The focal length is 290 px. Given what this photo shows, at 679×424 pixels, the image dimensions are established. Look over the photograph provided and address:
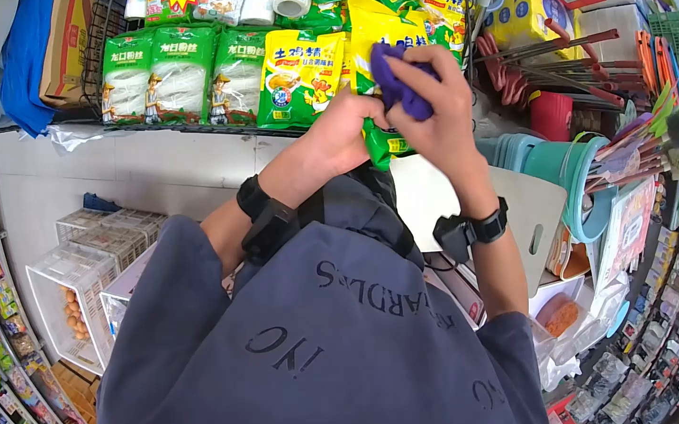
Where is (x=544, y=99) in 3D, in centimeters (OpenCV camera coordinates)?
(98.5, -49.2, 103.2)

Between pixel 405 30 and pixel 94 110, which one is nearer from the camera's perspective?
pixel 405 30

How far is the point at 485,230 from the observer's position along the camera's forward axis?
317mm

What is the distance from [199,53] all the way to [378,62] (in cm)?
38.4

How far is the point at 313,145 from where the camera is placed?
0.298 m

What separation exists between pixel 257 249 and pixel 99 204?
1.414m

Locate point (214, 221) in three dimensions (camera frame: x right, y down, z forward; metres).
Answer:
(-0.151, 0.012, 0.333)

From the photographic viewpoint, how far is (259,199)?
314mm

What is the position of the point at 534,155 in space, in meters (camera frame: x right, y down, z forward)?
(0.758, -0.197, 0.913)

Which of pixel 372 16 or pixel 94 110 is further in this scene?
pixel 94 110

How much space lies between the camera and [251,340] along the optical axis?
0.654ft

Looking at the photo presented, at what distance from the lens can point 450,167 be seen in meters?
0.285

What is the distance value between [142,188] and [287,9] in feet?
3.769

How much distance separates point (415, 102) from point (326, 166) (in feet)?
0.386

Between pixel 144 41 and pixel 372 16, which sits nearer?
pixel 372 16

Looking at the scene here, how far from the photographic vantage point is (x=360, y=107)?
0.280 meters

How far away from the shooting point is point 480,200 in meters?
0.301

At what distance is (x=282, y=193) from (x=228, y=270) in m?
0.132

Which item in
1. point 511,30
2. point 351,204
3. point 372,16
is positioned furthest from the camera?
point 511,30

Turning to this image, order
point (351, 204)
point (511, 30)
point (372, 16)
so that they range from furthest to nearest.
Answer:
1. point (511, 30)
2. point (351, 204)
3. point (372, 16)

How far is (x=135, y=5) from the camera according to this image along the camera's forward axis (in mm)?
400

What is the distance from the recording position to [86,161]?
1.099m

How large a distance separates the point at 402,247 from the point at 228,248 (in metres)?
0.248
